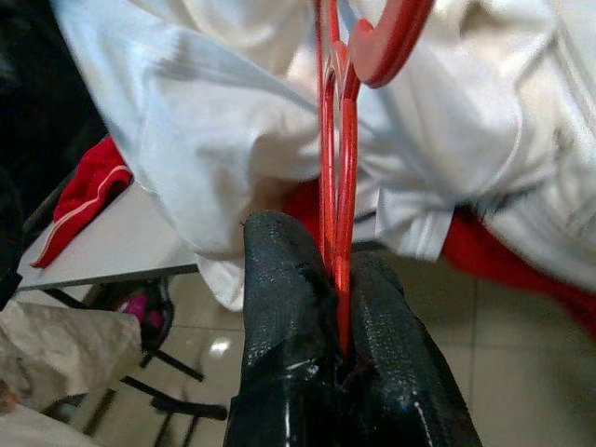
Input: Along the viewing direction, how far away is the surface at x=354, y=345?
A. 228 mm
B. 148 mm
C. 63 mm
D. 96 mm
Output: C
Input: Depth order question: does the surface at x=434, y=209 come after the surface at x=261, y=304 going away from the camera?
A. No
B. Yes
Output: B
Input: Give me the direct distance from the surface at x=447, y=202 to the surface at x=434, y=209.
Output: 11 mm
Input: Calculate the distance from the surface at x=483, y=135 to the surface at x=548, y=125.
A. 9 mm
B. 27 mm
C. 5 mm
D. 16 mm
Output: B
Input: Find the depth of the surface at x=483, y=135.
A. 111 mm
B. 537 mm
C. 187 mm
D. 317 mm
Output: C
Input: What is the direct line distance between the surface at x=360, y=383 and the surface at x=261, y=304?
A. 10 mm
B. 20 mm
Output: B
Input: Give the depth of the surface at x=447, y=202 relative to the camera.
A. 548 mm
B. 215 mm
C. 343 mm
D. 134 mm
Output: B
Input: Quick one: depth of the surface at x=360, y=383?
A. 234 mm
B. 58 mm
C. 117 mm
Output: B
